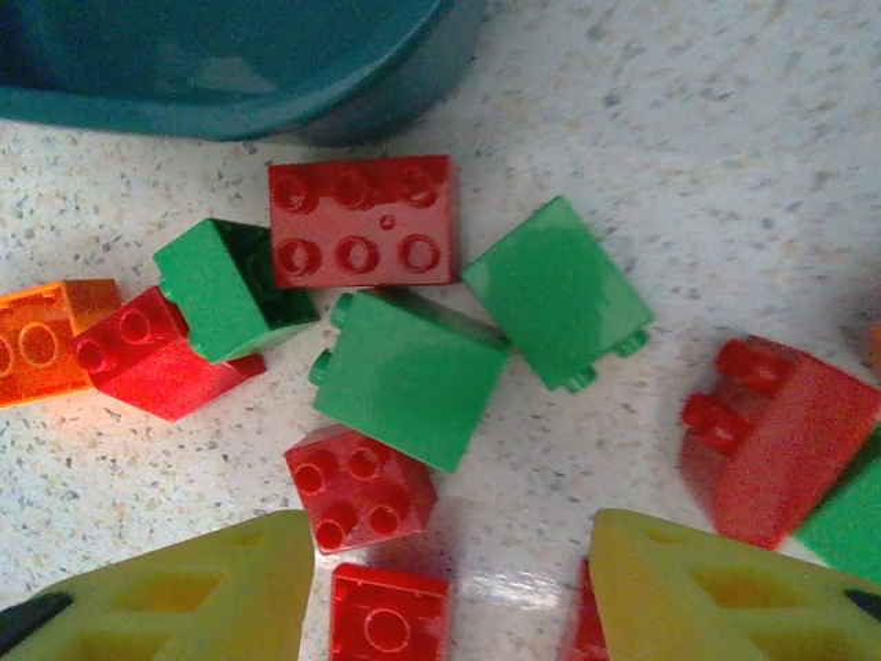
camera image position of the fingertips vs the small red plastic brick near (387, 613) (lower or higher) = higher
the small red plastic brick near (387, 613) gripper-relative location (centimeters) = left 1.6; down 5.9; forward 2.8
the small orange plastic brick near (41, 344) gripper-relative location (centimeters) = left 11.9; up 0.1; forward 7.0
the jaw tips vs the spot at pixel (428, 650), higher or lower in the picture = higher
